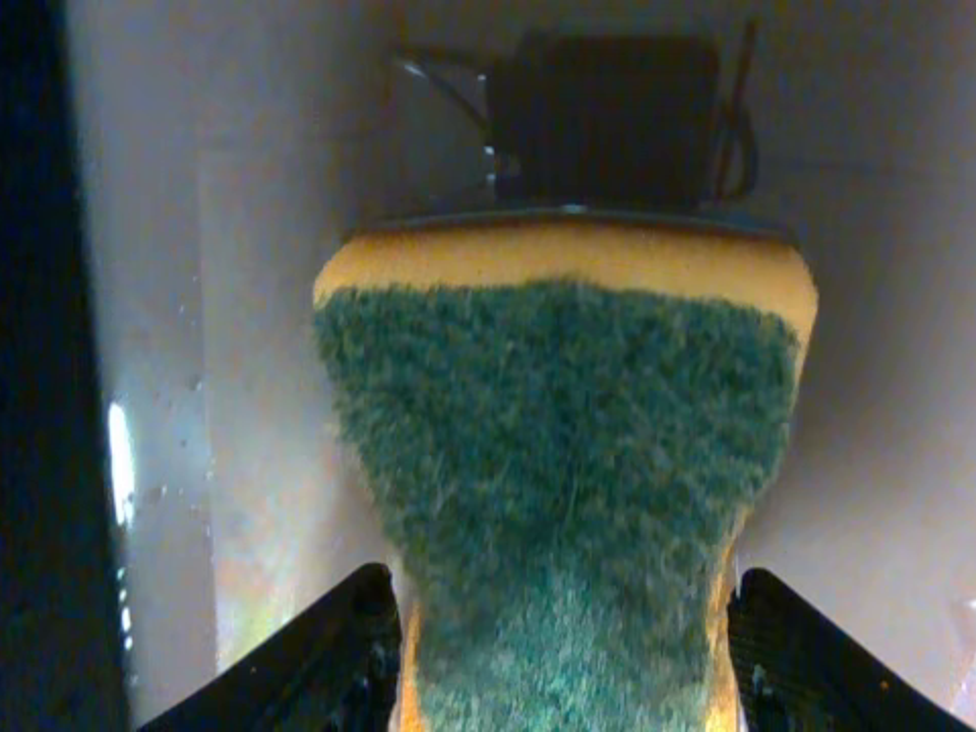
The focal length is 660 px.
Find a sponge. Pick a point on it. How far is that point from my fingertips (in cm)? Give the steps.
Where the fingertips would meet: pixel (558, 600), depth ≈ 9.5 cm
Sponge: pixel (562, 354), depth ≈ 6.7 cm
Forward = object depth - fingertip depth = 6.7 - 9.5 = -2.8 cm
Right of the fingertips ≈ 0.1 cm
Down from the fingertips ≈ -3.5 cm
Distance = √(forward² + right² + down²) = √((-2.8)² + 0.1² + (-3.5)²) = 4.5 cm
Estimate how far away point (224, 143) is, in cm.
8.6
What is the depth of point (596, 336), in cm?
6.6
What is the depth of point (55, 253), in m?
0.087
